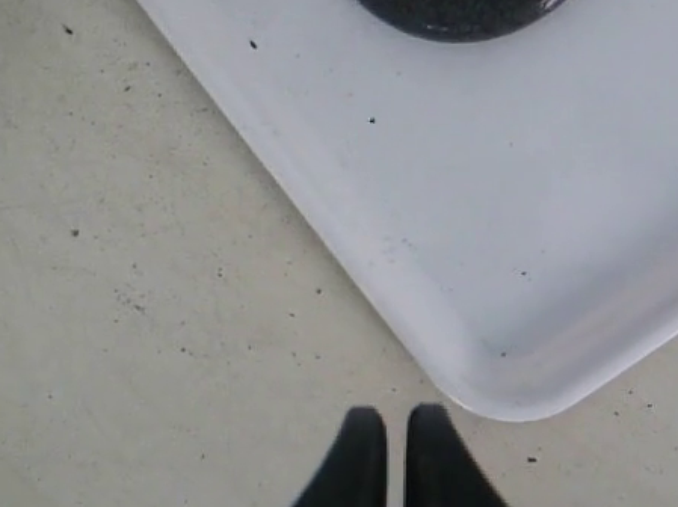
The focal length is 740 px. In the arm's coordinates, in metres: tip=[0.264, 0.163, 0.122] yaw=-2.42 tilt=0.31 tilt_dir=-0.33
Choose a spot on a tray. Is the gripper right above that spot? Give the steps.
Tray: pixel (542, 198)
Spot straight below the gripper: (452, 326)
Gap right in the picture: about 0.028 m
Gap up in the picture: about 0.044 m
Picture right, in the arm's axes = (cos(yaw), sin(yaw)) = (cos(-2.42), sin(-2.42)) = (-0.751, -0.661)
Picture up, in the arm's axes = (-sin(yaw), cos(yaw)) = (0.661, -0.751)
Move = gap right * picture right + gap up * picture up = 0.028 * (-0.751, -0.661) + 0.044 * (0.661, -0.751) = (0.008, -0.052) m
Goal = tip + move = (0.264, 0.163) + (0.008, -0.052) = (0.272, 0.111) m
Length of the move = sqrt(0.008^2 + (-0.052)^2) = 0.053 m
Lined up (within 0.02 m)? 0.053 >= 0.02, so no
